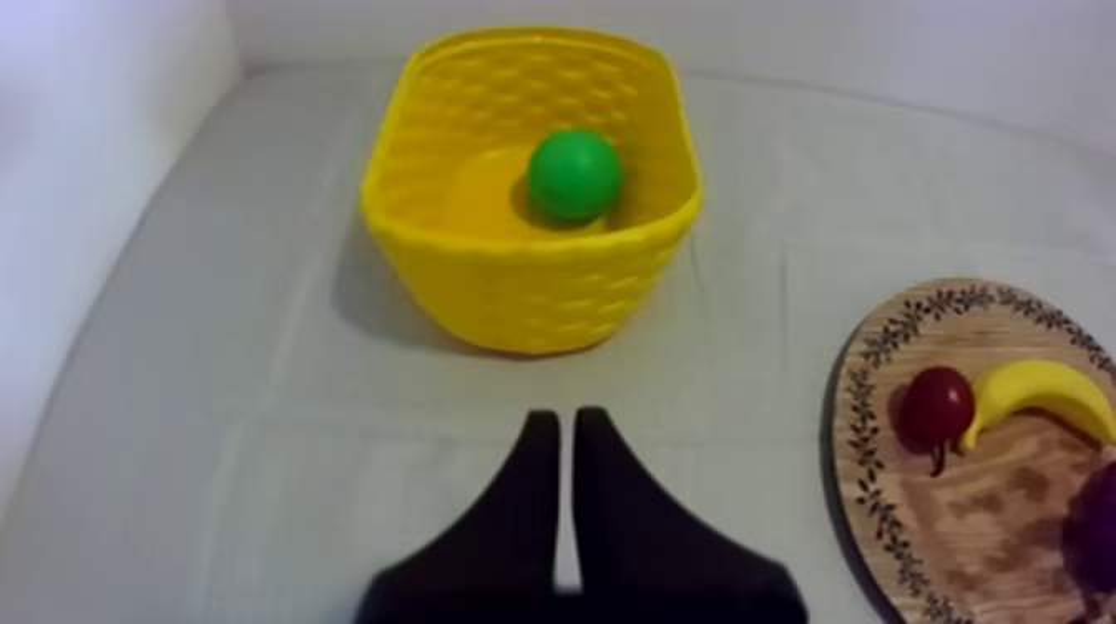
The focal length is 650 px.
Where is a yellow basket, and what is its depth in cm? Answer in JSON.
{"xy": [528, 289], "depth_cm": 35.0}
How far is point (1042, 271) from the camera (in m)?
0.453
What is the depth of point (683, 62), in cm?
59.7
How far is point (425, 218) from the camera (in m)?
0.450
